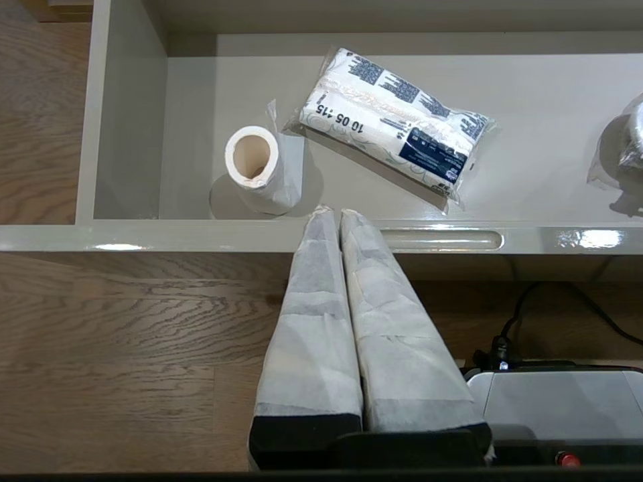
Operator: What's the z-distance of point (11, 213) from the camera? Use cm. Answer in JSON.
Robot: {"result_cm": 89.2}
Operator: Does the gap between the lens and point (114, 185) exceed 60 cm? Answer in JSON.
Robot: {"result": false}
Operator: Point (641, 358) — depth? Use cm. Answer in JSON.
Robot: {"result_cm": 84.2}
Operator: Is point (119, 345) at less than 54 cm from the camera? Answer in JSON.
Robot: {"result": false}
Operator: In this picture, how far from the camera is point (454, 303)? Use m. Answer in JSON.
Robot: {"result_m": 0.826}
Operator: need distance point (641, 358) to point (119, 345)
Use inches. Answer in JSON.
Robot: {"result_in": 39.5}
